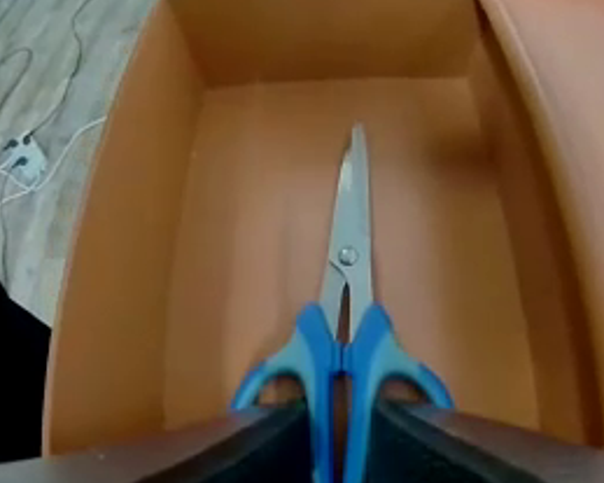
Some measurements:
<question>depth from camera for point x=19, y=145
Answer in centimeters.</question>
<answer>Approx. 119.6 cm.</answer>
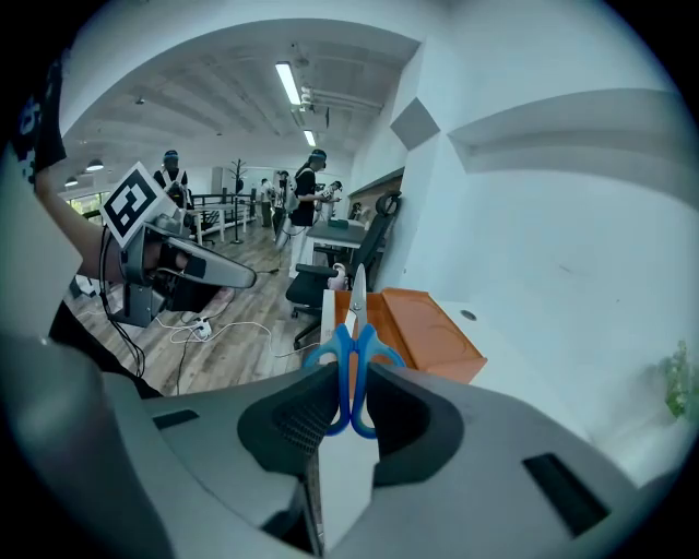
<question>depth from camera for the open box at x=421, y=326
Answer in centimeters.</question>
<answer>Approx. 31.9 cm.</answer>
